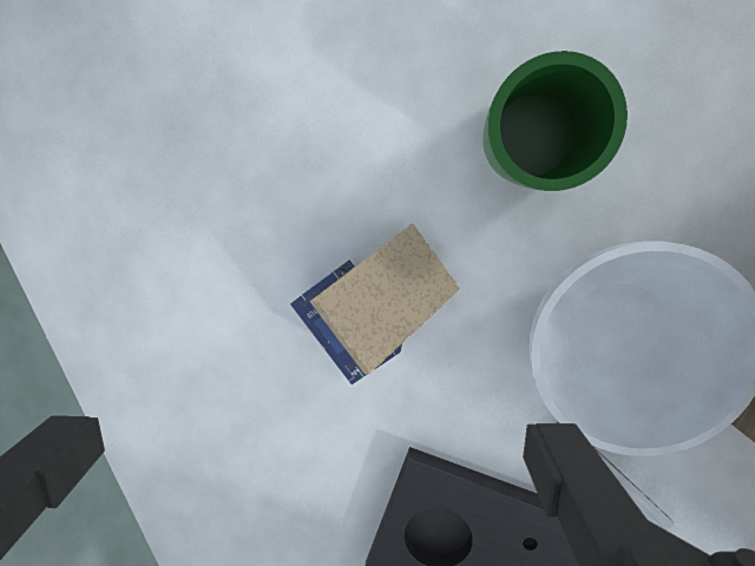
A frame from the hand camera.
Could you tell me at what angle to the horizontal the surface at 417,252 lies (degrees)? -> 41
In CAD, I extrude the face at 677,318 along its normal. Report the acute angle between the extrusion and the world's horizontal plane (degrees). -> 55
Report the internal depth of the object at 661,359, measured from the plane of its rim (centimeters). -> 3.6
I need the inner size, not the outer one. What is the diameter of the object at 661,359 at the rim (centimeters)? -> 9.4
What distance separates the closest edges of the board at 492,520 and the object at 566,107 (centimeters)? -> 16.1
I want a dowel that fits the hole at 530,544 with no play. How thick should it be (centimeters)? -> 0.8
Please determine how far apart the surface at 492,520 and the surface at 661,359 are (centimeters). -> 12.9
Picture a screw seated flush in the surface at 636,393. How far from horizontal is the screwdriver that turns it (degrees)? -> 50
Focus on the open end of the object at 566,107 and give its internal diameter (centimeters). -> 4.4
